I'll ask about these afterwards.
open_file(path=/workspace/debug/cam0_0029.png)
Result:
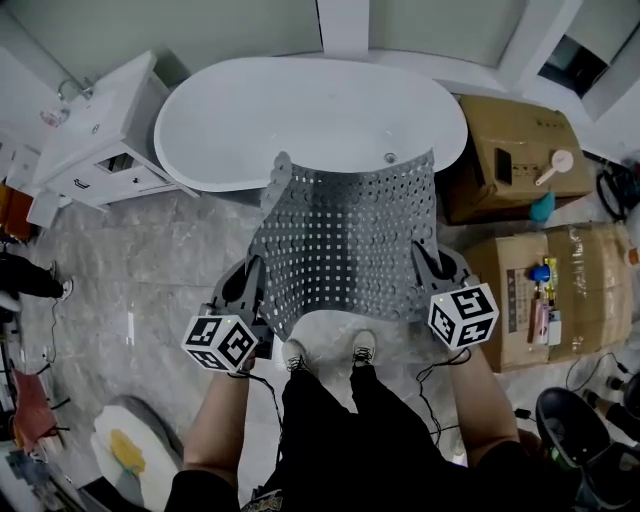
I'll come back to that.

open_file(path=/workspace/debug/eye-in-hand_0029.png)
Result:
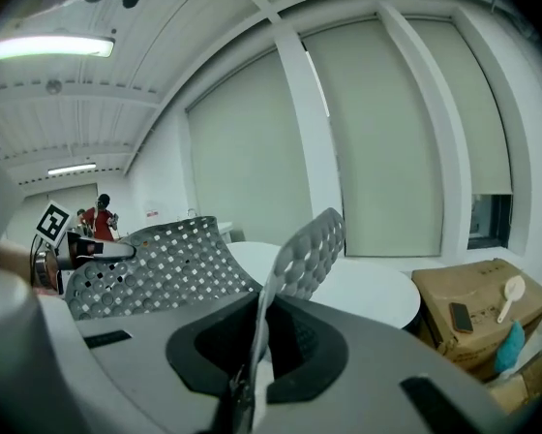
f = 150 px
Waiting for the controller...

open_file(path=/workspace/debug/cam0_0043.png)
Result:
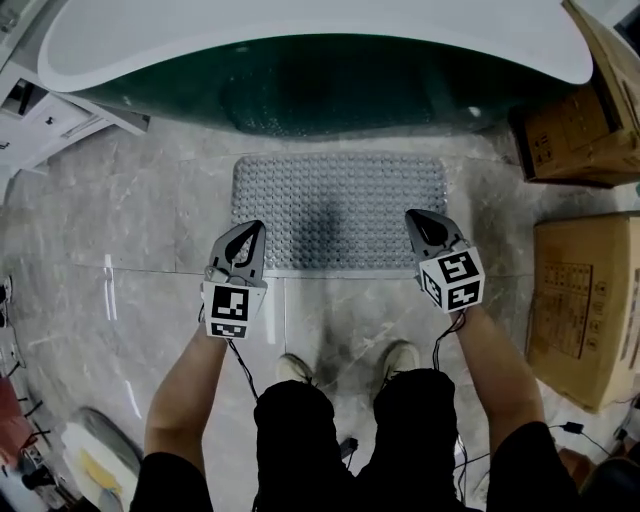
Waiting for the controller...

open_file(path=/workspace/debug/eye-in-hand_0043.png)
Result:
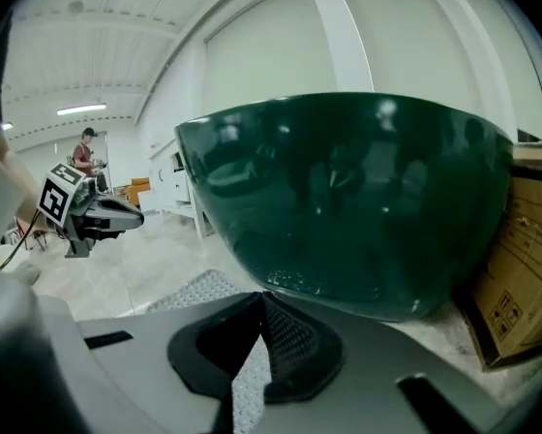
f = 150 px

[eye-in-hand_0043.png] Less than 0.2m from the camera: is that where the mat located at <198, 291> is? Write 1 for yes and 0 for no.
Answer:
0
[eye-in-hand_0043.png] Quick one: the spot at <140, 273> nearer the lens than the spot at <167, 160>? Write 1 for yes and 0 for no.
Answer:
1
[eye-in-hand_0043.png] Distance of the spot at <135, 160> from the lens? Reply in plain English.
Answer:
The picture puts the spot at <135, 160> at a depth of 3.40m.
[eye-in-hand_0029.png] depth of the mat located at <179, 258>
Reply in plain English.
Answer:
In camera coordinates, the mat located at <179, 258> has a depth of 0.27m.
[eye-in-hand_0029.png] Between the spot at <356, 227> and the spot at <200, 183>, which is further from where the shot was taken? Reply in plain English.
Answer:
Between the spot at <200, 183> and the spot at <356, 227>, the greater distance from the camera belongs to the spot at <200, 183>.
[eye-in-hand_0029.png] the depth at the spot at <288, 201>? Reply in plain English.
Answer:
The spot at <288, 201> has a depth from the camera of 1.27m.
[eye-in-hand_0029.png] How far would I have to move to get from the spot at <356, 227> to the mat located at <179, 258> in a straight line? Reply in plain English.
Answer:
In the real scene, the spot at <356, 227> and the mat located at <179, 258> are separated by 1.16m, point to point.
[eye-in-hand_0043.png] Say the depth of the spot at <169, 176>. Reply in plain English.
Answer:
The estimated depth of the spot at <169, 176> from the camera is 1.08m.
